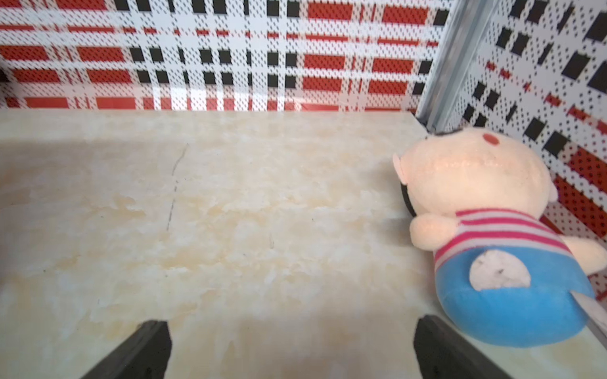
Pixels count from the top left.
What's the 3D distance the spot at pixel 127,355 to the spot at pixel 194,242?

0.175m

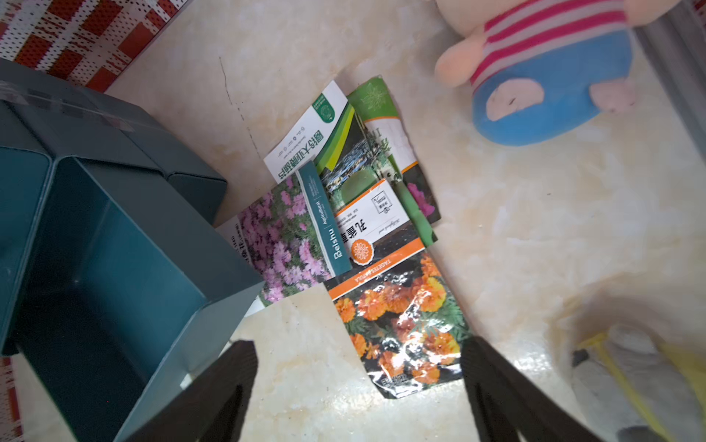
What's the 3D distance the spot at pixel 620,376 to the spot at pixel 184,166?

0.399m

